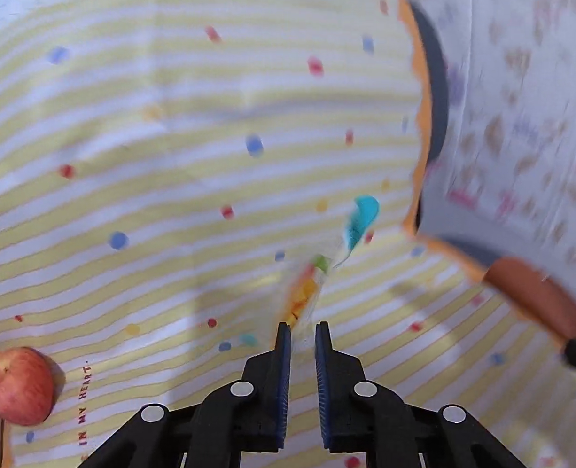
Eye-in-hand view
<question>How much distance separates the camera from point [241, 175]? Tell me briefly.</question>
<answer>Maybe 9.5 inches.</answer>
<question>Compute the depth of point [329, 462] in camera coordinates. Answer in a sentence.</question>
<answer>It's about 5.6 inches away.</answer>
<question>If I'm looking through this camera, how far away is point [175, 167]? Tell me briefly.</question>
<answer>Looks like 8.3 inches.</answer>
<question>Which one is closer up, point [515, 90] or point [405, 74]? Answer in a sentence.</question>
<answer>I'd say point [405, 74].</answer>
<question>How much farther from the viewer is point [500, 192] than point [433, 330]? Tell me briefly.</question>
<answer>8.7 inches farther.</answer>
